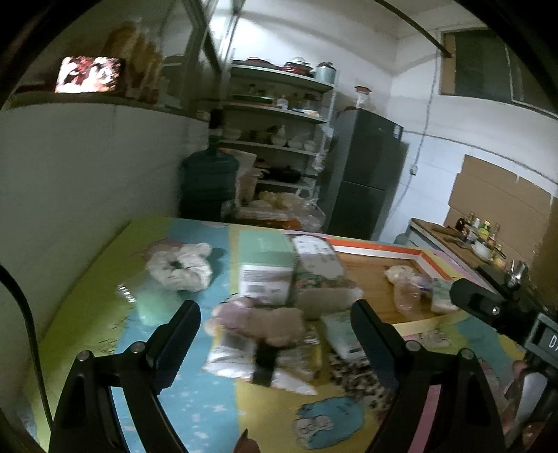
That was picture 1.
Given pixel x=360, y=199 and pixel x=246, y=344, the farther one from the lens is pixel x=360, y=199.
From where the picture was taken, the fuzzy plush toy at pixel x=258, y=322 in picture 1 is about 7.9 inches away.
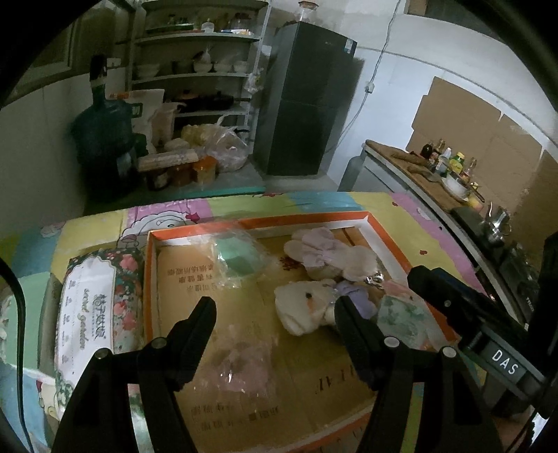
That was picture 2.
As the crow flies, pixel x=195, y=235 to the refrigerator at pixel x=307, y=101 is 68.9 inches.
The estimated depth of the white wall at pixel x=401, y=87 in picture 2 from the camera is 43.2 inches.
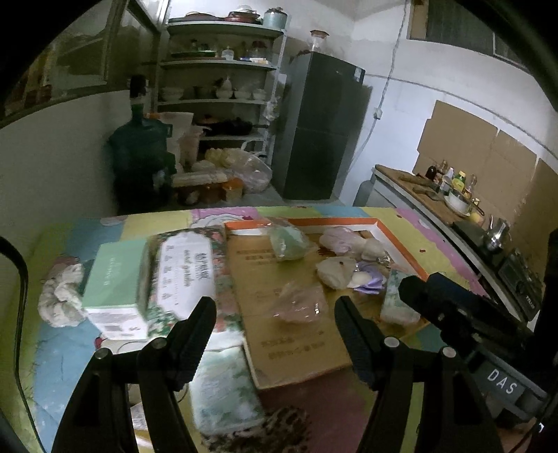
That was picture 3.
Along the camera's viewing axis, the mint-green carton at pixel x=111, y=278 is 6.1 inches out.
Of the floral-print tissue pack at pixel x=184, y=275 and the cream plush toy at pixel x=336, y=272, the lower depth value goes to the floral-print tissue pack.
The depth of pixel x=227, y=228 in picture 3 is 12.0 inches.
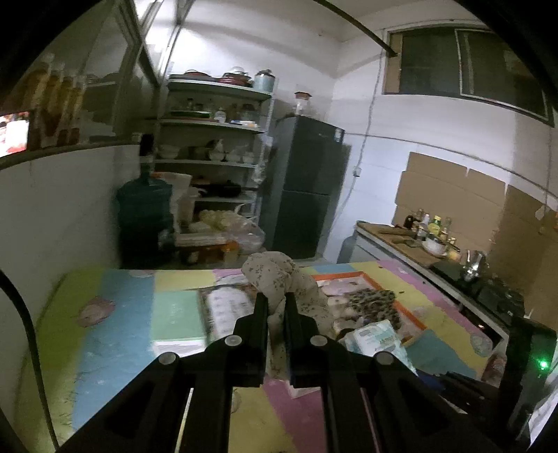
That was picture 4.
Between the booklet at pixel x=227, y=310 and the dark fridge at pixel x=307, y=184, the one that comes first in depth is the booklet.
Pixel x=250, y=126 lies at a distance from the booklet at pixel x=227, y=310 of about 75.2 inches.
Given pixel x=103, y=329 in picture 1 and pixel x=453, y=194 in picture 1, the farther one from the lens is pixel x=453, y=194 in picture 1.
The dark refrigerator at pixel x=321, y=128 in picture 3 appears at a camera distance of 66.7 inches.
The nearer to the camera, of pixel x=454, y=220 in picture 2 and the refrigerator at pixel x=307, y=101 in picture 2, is pixel x=454, y=220 in picture 2.
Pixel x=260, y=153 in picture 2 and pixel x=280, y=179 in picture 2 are 12.7 inches apart.
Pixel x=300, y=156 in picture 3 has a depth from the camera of 72.0 inches.
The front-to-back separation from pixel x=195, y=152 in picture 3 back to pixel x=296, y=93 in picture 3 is 12.1 inches.
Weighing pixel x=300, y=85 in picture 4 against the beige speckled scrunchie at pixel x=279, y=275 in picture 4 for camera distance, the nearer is the beige speckled scrunchie at pixel x=279, y=275 in picture 4.
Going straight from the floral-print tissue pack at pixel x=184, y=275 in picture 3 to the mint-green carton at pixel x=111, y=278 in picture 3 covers 3.0 inches.
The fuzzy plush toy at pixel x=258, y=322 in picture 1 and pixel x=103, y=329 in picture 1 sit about 7.3 inches from each other.
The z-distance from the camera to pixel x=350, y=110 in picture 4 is 78.0 inches.
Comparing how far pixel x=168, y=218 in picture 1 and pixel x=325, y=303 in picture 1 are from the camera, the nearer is pixel x=325, y=303 in picture 1.
